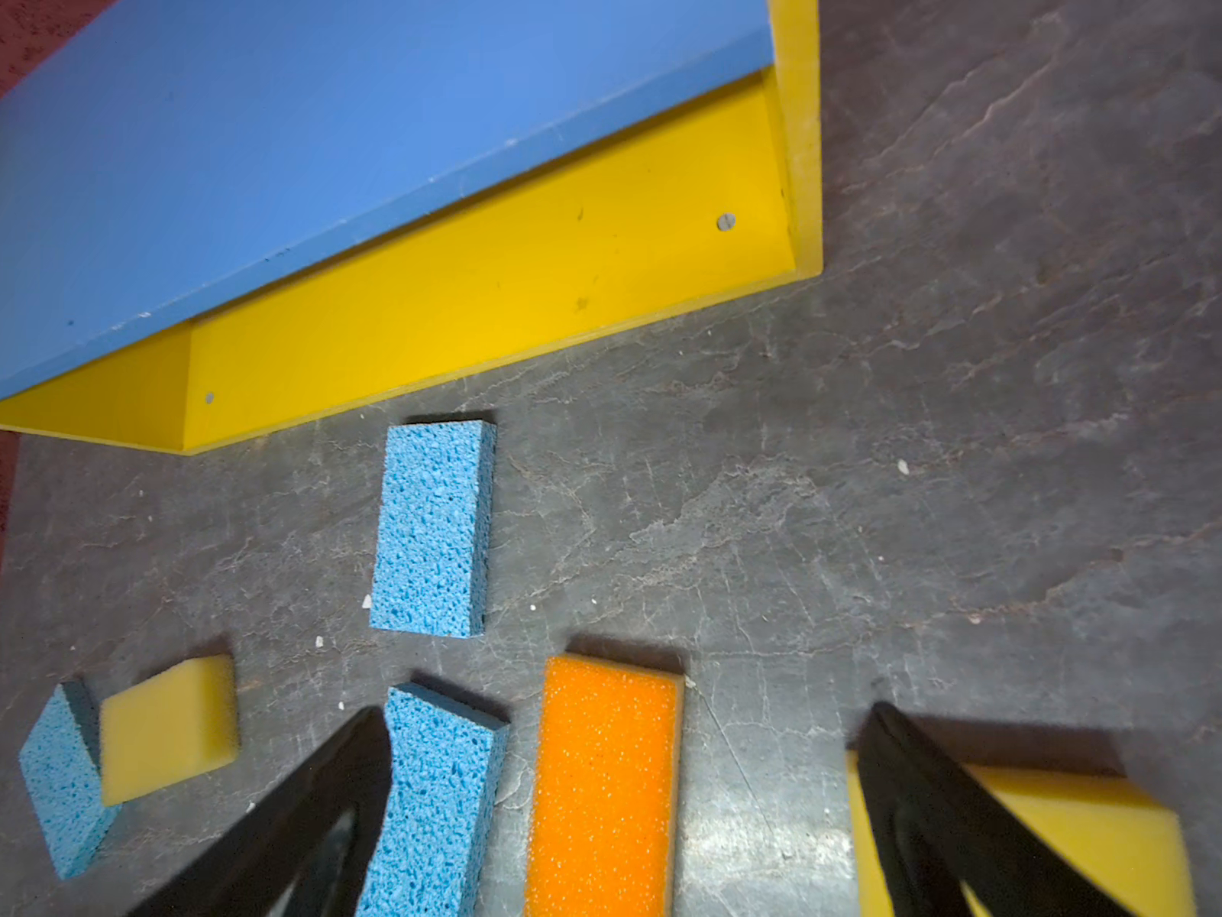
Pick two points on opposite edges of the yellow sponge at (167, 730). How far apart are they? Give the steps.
Physical span ≈ 7.4 cm
Edge pixels: (148, 679), (185, 779)
Apparent span = √((185 − 148)² + (779 − 679)²) = 107 px
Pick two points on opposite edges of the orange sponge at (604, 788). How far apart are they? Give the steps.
Physical span ≈ 6.9 cm
Edge pixels: (536, 785), (675, 793)
Apparent span = √((675 − 536)² + (793 − 785)²) = 139 px
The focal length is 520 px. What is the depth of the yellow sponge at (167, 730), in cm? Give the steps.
Depth = focal length × physical span / apparent span = 520 × 7.4 / 107 = 36.0 cm
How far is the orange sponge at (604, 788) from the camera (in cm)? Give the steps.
Depth = focal length × physical span / apparent span = 520 × 6.9 / 139 = 25.8 cm
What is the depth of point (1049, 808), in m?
0.18
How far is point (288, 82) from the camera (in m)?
0.21
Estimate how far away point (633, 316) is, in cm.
28.6
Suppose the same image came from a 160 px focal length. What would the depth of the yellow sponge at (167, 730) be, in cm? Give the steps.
Depth = focal length × physical span / apparent span = 160 × 7.4 / 107 = 11.1 cm
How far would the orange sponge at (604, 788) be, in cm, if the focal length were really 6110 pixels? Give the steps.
Depth = focal length × physical span / apparent span = 6110 × 6.9 / 139 = 303.3 cm
